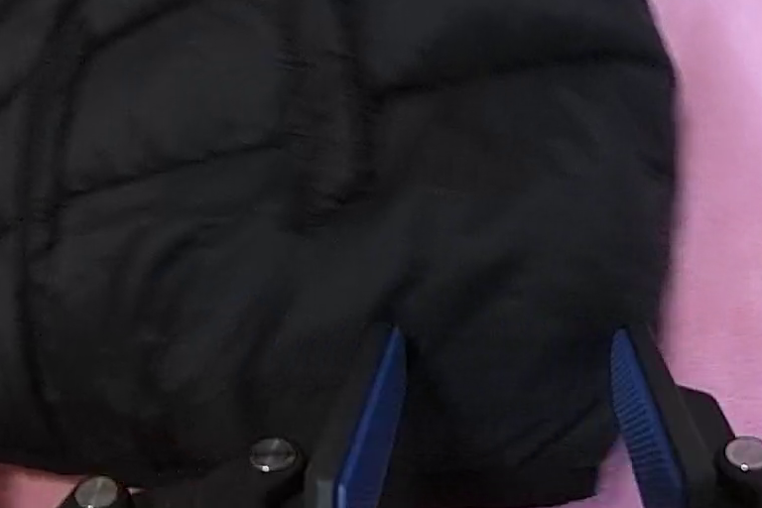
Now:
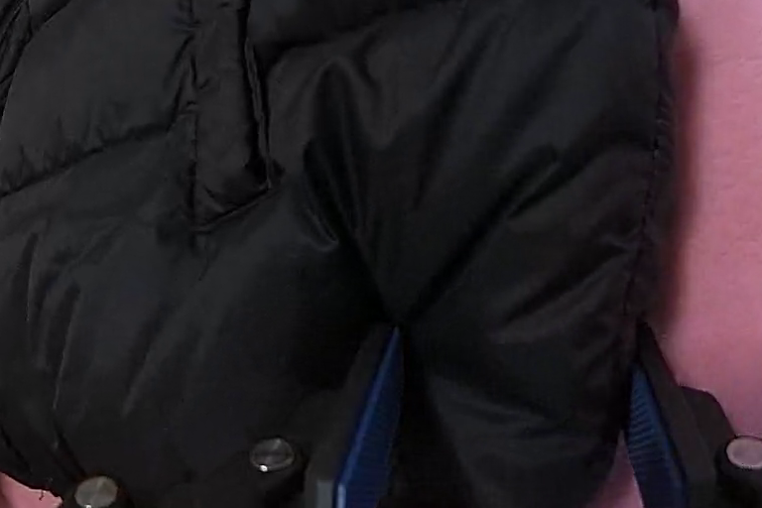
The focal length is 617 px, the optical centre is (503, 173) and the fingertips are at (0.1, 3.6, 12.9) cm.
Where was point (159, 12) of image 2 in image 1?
[261, 51]
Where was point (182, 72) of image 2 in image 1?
[287, 102]
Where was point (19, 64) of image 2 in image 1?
[85, 78]
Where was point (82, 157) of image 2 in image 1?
[179, 165]
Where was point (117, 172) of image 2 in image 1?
[227, 179]
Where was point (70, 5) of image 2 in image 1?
[144, 30]
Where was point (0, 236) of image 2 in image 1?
[80, 230]
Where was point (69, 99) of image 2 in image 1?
[160, 114]
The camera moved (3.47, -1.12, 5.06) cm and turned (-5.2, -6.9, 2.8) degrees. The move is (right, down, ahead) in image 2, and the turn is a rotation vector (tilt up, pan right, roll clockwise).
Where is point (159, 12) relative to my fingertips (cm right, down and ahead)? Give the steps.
In image 1: (261, 51)
Lens distortion: too large to triangulate
Depth by eye ≈ 14.7 cm
Right of the camera ≈ -9.5 cm
Down from the camera ≈ -4.4 cm
Offset = (right, down, depth) - fingertips = (-9.5, -4.4, 14.7) - (0.1, 3.6, 12.9) = (-9.6, -8.0, 1.8) cm
Would the fingertips close on that exact spot? no
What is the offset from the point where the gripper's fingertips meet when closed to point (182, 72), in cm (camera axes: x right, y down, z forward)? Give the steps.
In image 1: (287, 102)
Lens distortion: too large to triangulate
Depth by eye ≈ 13.7 cm
Right of the camera ≈ -8.0 cm
Down from the camera ≈ -2.5 cm
Offset = (right, down, depth) - fingertips = (-8.0, -2.5, 13.7) - (0.1, 3.6, 12.9) = (-8.1, -6.1, 0.8) cm
Would the fingertips close on that exact spot? no
